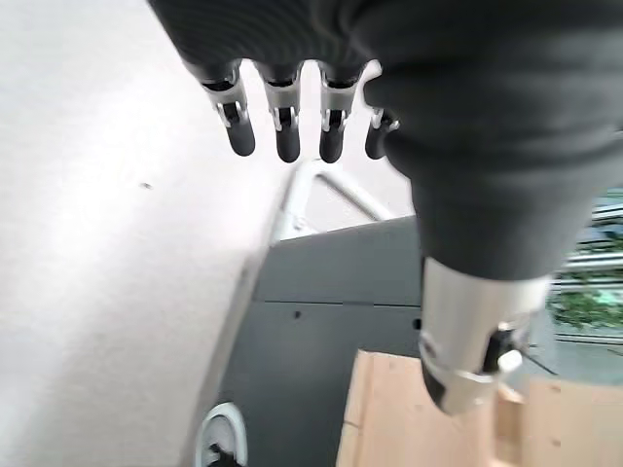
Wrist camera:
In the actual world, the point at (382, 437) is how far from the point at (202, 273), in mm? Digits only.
492
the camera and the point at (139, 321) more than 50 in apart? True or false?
false
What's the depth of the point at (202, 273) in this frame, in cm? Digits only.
57.8
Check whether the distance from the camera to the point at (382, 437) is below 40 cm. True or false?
true
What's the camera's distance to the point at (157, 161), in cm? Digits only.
55.8
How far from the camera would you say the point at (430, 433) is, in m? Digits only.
0.152
